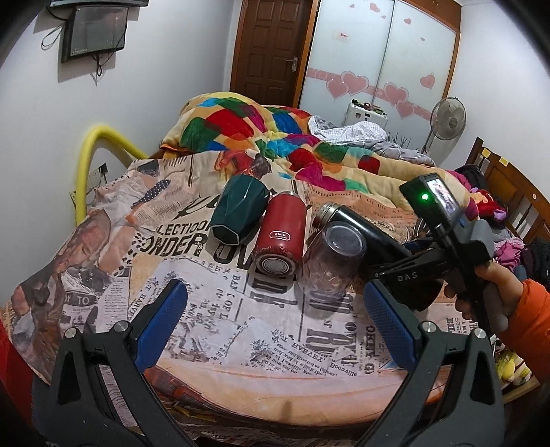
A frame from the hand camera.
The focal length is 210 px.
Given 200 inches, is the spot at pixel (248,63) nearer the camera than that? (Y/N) Y.
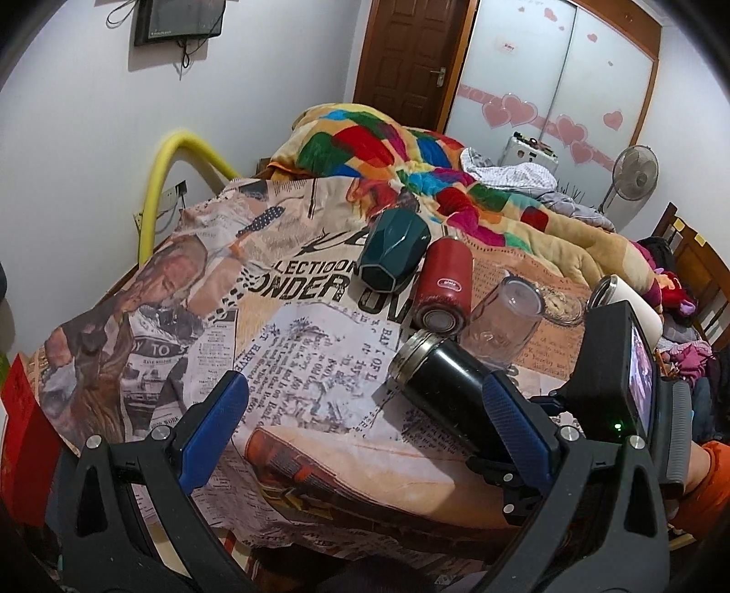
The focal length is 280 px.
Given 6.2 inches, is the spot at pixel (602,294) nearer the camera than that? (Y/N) N.
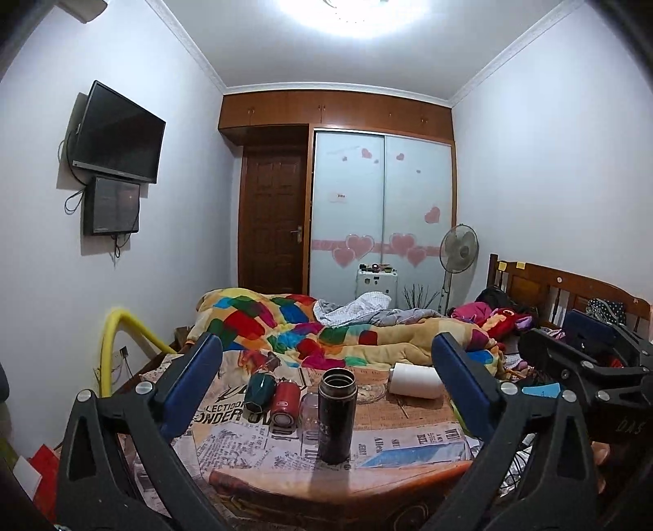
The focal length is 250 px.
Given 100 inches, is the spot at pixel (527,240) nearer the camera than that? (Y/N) Y.
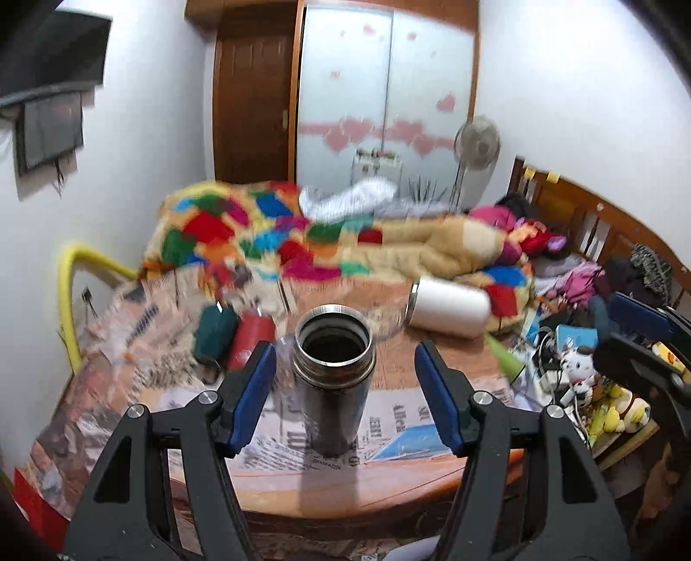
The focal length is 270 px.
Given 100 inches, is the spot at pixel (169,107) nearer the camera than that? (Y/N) Y.
